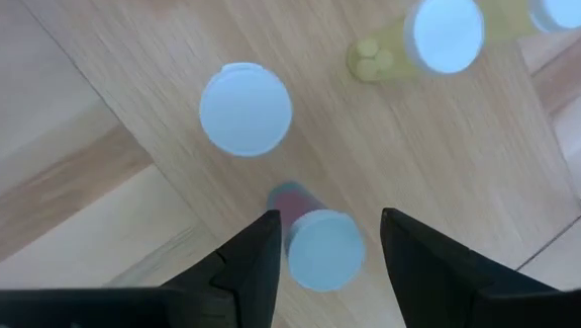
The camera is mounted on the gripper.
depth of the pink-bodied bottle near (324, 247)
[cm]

10.4

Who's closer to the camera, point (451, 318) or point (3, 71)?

point (451, 318)

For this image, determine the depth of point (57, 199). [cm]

18.4

